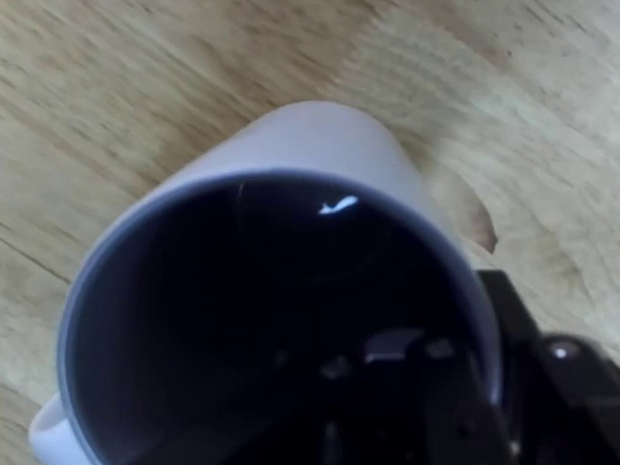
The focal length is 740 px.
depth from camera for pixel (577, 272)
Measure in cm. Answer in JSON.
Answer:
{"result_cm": 26}
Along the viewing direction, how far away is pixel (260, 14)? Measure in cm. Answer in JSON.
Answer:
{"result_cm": 25}
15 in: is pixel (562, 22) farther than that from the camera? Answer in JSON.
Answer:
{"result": false}
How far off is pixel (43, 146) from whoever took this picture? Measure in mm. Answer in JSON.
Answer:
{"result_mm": 264}
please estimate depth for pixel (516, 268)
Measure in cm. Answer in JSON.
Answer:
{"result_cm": 27}
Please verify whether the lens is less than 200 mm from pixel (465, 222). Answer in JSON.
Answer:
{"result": false}
